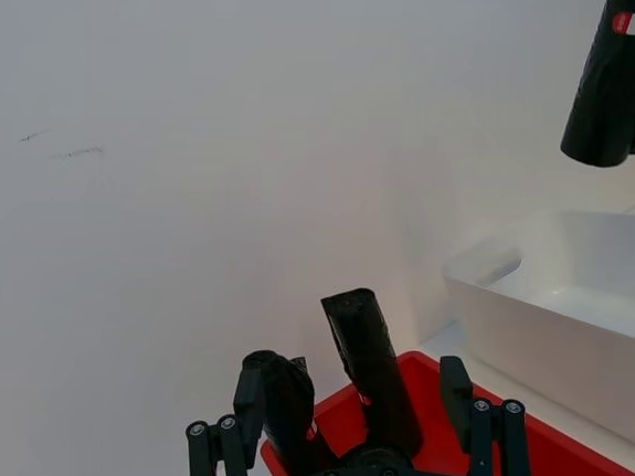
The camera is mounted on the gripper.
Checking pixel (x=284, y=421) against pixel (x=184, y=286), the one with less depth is pixel (x=284, y=421).
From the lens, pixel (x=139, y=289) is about 42.0 centimeters away.
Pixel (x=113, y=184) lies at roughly 39.9 centimeters from the camera.
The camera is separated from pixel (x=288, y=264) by 47.8 centimeters.
